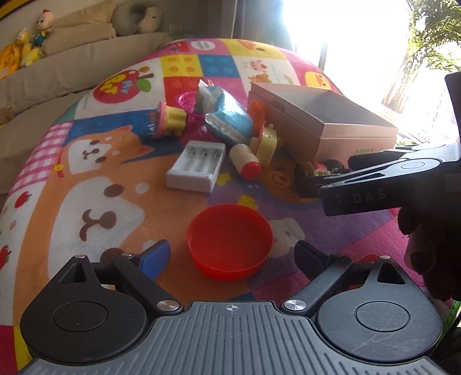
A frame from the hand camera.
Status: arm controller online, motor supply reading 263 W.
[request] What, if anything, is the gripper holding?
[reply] Nothing
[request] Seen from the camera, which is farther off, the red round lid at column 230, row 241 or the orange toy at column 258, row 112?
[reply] the orange toy
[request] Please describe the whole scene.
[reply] A black gripper reaches over a table covered with a colourful patterned cloth. A round red object sits in front of it, with a white rectangular item, several small colourful things and an open container further back. Beige padded seating and a bright window are in the background.
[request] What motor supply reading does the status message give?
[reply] 263 W
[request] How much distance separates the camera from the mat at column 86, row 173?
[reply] roughly 22.7 centimetres
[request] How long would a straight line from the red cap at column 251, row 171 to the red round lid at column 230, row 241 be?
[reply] roughly 8.8 centimetres
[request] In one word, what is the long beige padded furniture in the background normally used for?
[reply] Sitting
